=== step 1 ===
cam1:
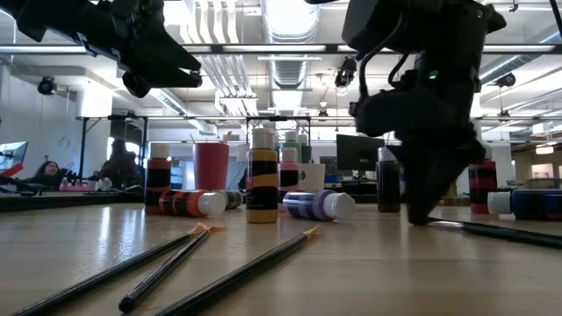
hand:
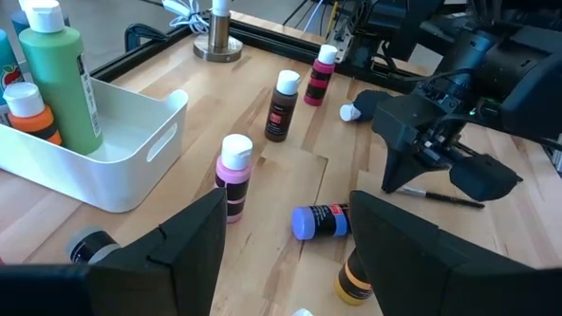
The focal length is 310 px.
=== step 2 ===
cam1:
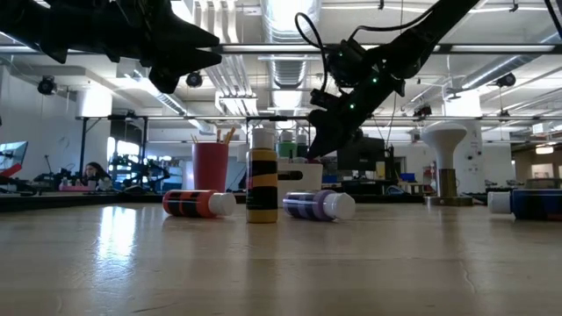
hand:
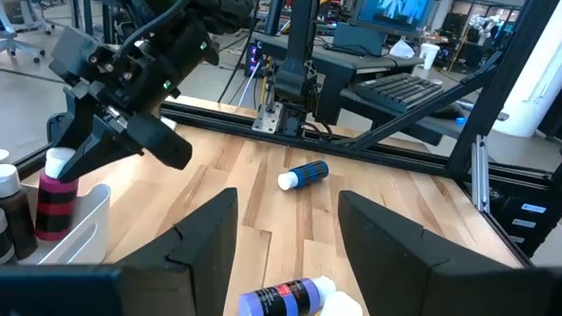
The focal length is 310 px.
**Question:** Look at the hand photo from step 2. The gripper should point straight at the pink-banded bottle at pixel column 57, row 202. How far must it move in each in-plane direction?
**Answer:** 21.2cm to the left and 9.8cm down

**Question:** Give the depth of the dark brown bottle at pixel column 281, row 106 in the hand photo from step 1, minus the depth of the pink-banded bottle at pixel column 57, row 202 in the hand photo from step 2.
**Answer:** 10.3cm

